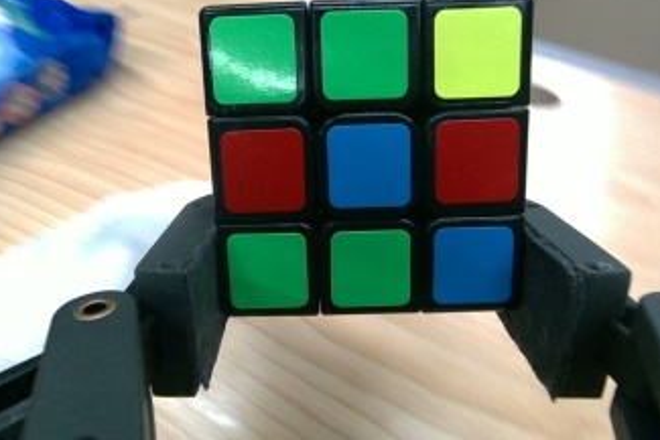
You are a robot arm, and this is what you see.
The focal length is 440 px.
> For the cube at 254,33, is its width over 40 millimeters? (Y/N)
N
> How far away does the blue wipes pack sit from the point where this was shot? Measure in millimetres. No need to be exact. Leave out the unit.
246
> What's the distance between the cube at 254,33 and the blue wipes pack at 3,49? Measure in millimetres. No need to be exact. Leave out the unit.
245
